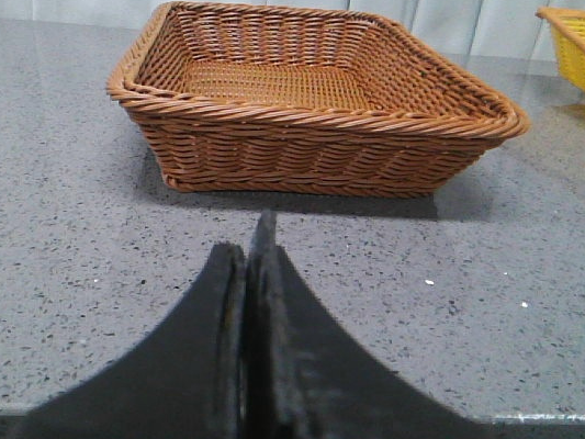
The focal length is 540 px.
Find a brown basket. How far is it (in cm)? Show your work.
Position in the image: (307, 132)
Opposite edges: (108, 94), (518, 105)
Apparent size = sqrt((518 - 108)^2 + (105 - 94)^2) = 410 px
True size: about 23.6 cm
Depth = focal length * true size / apparent size = 540 * 23.6 / 410 = 31.1 cm
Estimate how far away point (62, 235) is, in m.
0.275
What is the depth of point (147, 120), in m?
0.282
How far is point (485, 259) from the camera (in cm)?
28.8
